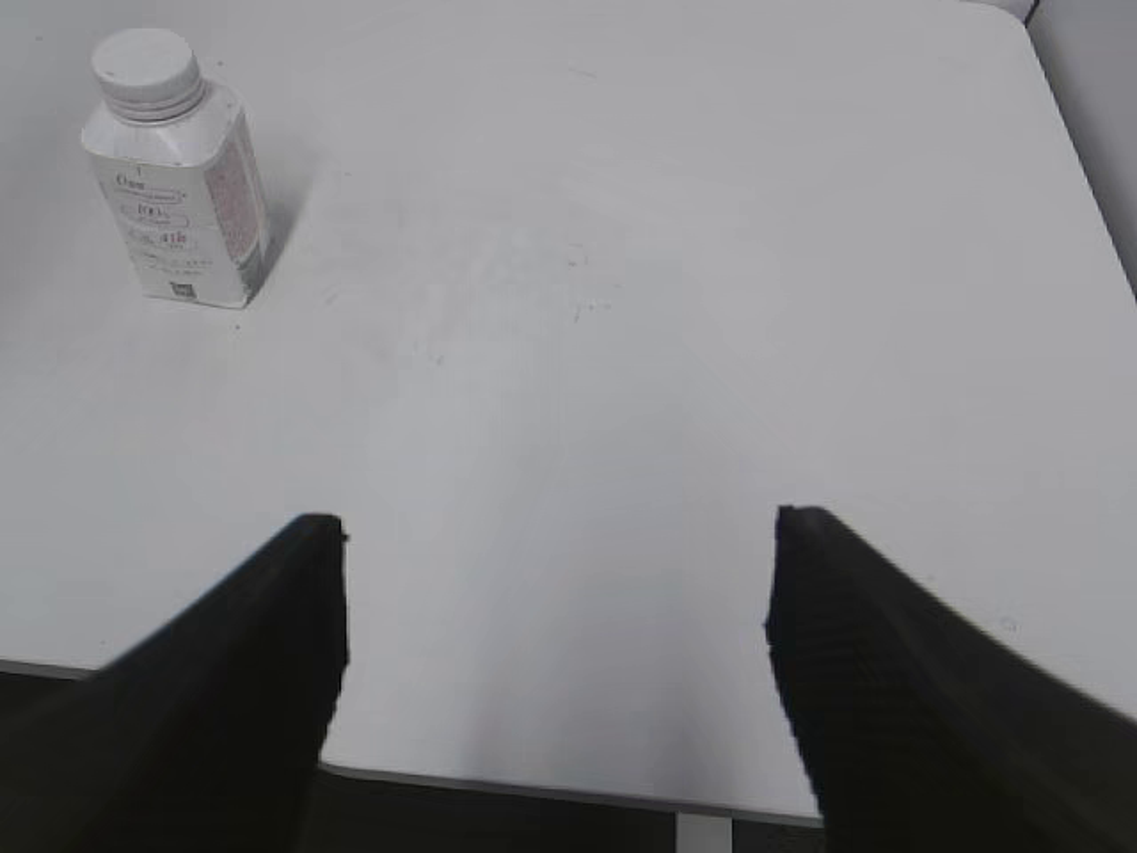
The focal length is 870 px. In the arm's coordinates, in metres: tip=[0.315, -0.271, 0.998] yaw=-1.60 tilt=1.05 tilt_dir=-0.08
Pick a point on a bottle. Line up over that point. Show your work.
Bottle: pixel (180, 207)
Spot straight below the gripper: (502, 850)
Error right in the picture ~ -0.149 m
Error up in the picture ~ 0.247 m
Picture right, in the arm's axes = (cos(yaw), sin(yaw)) = (cos(-1.60), sin(-1.60)) = (-0.029, -1.000)
Picture up, in the arm's axes = (-sin(yaw), cos(yaw)) = (1.000, -0.029)
Move = error right * picture right + error up * picture up = -0.149 * (-0.029, -1.000) + 0.247 * (1.000, -0.029) = (0.251, 0.142) m
Goal = tip + move = (0.315, -0.271) + (0.251, 0.142) = (0.566, -0.129) m
Distance to move = sqrt(0.251**2 + 0.142**2) = 0.288 m
Lined up to begin with (within 0.02 m)? 0.288 >= 0.02, so no
